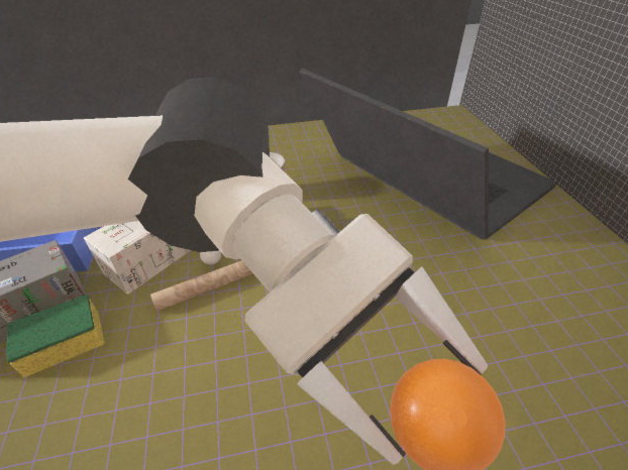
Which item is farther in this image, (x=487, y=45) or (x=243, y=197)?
(x=487, y=45)

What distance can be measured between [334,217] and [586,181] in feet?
1.471

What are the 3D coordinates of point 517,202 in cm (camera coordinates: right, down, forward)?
(36.3, -5.8, 70.2)

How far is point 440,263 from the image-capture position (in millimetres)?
607

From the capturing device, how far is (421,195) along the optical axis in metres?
0.690

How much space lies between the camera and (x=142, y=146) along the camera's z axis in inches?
9.81

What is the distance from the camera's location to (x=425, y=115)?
0.991m

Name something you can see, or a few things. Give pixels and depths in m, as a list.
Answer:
- box (130, 254): 0.540 m
- sponge (54, 336): 0.467 m
- laptop (426, 159): 0.578 m

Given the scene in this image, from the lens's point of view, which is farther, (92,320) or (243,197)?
(92,320)

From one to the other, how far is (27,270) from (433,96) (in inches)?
40.70

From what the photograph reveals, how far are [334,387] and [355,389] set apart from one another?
0.257 m

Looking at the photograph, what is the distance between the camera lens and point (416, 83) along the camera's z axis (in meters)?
1.076

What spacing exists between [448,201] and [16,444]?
63.7cm

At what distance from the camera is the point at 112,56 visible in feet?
2.875

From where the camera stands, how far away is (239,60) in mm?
939

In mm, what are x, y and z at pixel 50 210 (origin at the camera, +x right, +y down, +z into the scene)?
(-158, -15, 234)

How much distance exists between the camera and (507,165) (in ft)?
2.595

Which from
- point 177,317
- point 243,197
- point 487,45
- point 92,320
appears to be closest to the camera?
point 243,197
